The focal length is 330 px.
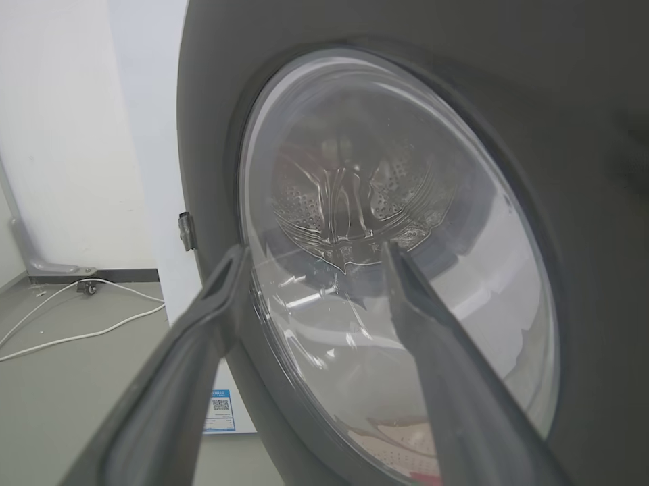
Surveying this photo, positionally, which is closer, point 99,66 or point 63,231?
point 99,66

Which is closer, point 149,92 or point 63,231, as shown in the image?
point 149,92

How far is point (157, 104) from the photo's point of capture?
371 mm

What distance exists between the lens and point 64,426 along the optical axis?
66.8 cm

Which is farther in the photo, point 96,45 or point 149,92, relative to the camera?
point 96,45

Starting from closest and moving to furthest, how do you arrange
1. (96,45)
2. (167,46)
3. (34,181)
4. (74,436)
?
1. (167,46)
2. (74,436)
3. (96,45)
4. (34,181)

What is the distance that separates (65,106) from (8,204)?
37.7cm

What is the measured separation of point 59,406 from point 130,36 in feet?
2.559

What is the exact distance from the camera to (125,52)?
1.131 ft

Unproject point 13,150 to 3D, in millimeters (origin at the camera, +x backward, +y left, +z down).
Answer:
(-935, 912, -272)

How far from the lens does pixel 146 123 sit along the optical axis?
37.9 cm

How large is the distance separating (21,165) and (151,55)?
3.084 feet

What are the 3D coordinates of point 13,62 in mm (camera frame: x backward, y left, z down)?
(-831, 828, -482)

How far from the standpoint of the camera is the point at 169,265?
46.0cm

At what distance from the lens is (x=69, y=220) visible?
3.431 feet

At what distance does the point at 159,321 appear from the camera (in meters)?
0.963

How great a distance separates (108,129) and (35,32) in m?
0.282

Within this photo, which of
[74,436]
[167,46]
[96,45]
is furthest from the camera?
[96,45]

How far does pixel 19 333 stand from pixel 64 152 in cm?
53.3

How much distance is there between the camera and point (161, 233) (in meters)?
0.437

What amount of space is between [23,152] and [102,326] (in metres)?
0.562

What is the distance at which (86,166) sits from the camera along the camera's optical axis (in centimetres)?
97.4

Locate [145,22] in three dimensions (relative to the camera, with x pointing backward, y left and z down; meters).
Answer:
(-0.334, 0.187, -0.231)
